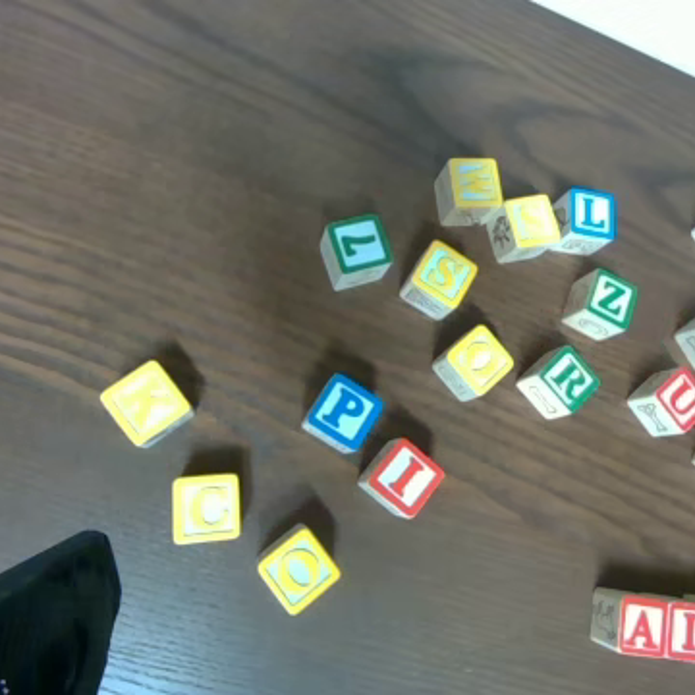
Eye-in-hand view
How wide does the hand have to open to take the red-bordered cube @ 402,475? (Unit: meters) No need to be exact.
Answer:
About 0.03 meters
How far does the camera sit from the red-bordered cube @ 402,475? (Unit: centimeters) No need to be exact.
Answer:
About 32 centimeters
